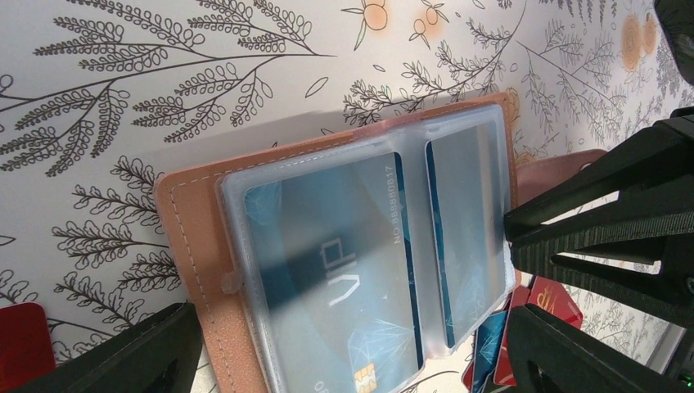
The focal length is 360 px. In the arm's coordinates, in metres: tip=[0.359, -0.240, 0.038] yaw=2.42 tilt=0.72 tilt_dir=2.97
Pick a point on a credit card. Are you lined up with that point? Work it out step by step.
Credit card: pixel (326, 214)
Where the gripper would land if lowered straight down: (324, 305)
Error right in the picture ≈ 0.000 m
Error up in the picture ≈ 0.028 m
Picture right, in the arm's axes = (cos(yaw), sin(yaw)) = (cos(2.42), sin(2.42)) = (-0.751, 0.661)
Picture up, in the arm's axes = (-sin(yaw), cos(yaw)) = (-0.661, -0.751)
Move = error right × picture right + error up × picture up = 0.000 × (-0.751, 0.661) + 0.028 × (-0.661, -0.751) = (-0.019, -0.021) m
Goal = tip + move = (0.359, -0.240) + (-0.019, -0.021) = (0.340, -0.261) m
Length of the move = √((-0.019)² + (-0.021)²) = 0.028 m
Lined up (within 0.02 m)? 0.028 ≥ 0.02, so no
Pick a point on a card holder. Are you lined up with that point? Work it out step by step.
Card holder: pixel (309, 172)
Where the gripper would land if lowered straight down: (324, 305)
Error right in the picture ≈ -0.005 m
Error up in the picture ≈ 0.041 m
Picture right, in the arm's axes = (cos(yaw), sin(yaw)) = (cos(2.42), sin(2.42)) = (-0.751, 0.661)
Picture up, in the arm's axes = (-sin(yaw), cos(yaw)) = (-0.661, -0.751)
Move = error right × picture right + error up × picture up = -0.005 × (-0.751, 0.661) + 0.041 × (-0.661, -0.751) = (-0.023, -0.034) m
Goal = tip + move = (0.359, -0.240) + (-0.023, -0.034) = (0.336, -0.274) m
Length of the move = √((-0.023)² + (-0.034)²) = 0.041 m
Lined up (within 0.02 m)? 0.041 ≥ 0.02, so no
